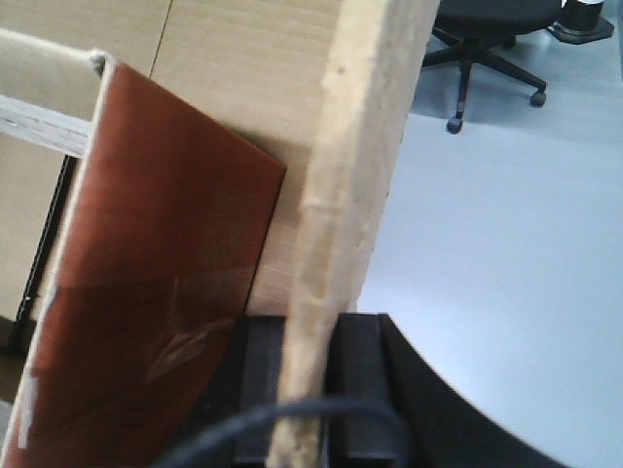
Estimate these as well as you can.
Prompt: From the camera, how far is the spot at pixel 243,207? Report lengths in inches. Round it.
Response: 10 in

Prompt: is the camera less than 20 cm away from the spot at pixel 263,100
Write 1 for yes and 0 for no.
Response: 0

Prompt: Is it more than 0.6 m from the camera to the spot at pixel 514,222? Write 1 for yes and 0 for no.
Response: 1

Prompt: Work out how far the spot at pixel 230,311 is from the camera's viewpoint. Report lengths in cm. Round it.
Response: 27 cm

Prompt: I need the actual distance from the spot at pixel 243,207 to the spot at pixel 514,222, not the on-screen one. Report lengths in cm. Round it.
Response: 102 cm

